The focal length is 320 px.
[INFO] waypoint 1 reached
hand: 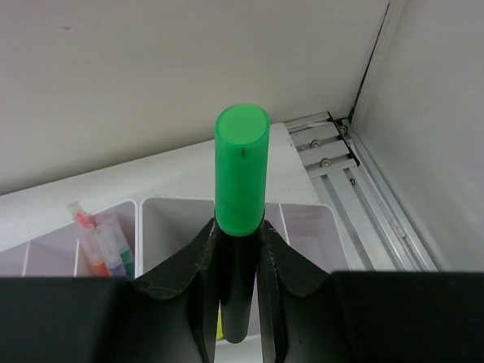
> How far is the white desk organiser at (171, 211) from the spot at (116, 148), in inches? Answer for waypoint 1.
6.6 in
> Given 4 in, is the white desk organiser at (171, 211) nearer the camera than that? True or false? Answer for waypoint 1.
false
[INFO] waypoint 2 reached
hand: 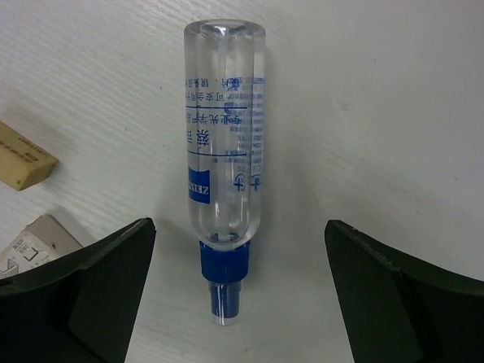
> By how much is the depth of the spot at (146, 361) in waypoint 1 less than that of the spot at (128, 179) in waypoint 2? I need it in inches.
4.3 in
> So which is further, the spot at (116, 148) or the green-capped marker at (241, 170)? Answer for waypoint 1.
the spot at (116, 148)
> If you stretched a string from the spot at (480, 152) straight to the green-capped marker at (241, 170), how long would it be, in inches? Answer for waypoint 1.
10.8 in
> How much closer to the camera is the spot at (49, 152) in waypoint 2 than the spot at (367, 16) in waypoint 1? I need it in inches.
6.7 in
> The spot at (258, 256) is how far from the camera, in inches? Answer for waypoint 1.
4.2 in
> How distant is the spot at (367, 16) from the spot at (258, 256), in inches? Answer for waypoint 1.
12.0 in
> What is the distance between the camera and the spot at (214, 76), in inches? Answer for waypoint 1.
12.5 in
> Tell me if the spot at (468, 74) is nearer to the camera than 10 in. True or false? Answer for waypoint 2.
true
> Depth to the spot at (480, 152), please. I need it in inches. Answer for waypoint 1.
10.7 in
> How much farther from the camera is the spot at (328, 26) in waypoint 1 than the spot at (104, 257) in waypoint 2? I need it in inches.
8.4 in
